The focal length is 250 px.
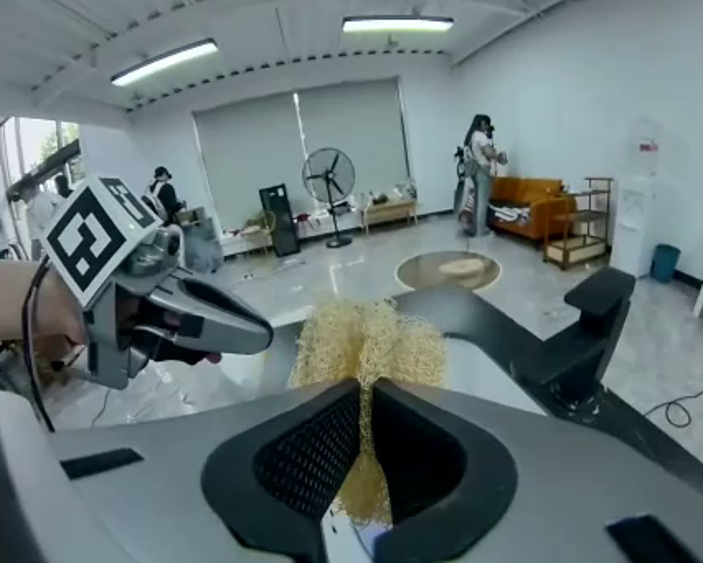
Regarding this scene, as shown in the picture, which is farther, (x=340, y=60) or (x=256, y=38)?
(x=340, y=60)

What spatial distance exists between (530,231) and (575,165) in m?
0.93

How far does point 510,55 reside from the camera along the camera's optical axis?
2.06m

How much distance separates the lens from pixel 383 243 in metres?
3.29

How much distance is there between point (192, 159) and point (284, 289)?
274.6cm

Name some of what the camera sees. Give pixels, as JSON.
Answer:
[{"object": "sponge", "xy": [365, 340]}]

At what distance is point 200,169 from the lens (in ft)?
11.21

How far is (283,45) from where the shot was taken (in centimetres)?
237.2

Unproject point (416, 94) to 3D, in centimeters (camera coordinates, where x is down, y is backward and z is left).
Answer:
(-299.8, -328.7, -100.8)

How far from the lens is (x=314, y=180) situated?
10.764 feet

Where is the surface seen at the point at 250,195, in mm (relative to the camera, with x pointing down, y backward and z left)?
(-1342, -3746, 1645)

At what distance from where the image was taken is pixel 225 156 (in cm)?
343.2

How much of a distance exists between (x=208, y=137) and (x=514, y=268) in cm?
448.4

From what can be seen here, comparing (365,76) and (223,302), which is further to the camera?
(365,76)

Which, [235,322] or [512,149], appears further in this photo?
[512,149]

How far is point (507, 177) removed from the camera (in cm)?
284.8

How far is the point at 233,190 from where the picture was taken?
3678 millimetres

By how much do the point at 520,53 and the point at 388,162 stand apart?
98.19 inches
